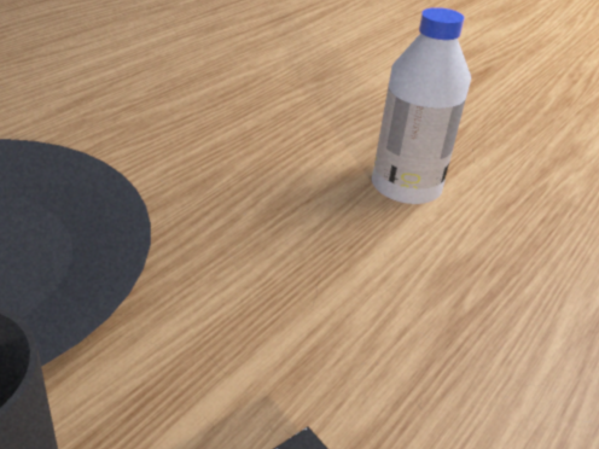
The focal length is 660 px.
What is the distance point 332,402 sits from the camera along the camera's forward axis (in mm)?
390

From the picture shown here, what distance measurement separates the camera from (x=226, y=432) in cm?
36.7

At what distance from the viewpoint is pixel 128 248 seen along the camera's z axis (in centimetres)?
44.9

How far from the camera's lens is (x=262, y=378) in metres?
0.398

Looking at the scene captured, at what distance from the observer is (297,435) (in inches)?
13.31

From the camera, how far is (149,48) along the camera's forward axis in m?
0.746

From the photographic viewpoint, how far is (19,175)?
1.688 feet
